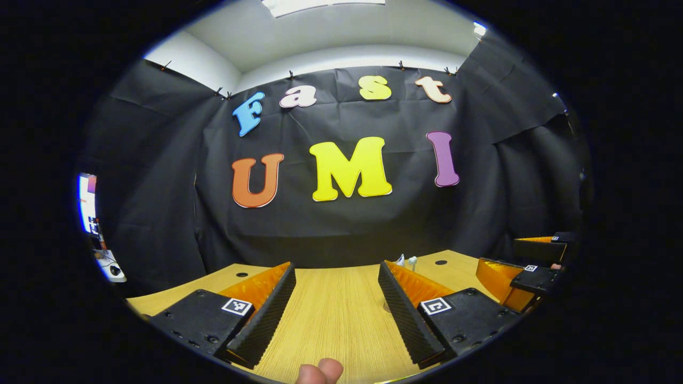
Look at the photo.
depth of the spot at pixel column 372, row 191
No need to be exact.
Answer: Roughly 55 cm
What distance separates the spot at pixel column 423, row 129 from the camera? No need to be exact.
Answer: Roughly 55 cm
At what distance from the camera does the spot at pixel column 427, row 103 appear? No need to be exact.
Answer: Roughly 54 cm
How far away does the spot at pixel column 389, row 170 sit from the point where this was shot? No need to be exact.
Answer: Roughly 55 cm
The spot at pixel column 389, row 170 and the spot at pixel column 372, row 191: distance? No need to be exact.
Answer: Roughly 10 cm
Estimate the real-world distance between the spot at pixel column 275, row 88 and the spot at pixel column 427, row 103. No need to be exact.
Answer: Roughly 68 cm
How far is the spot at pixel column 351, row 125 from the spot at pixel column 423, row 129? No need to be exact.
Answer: Roughly 28 cm
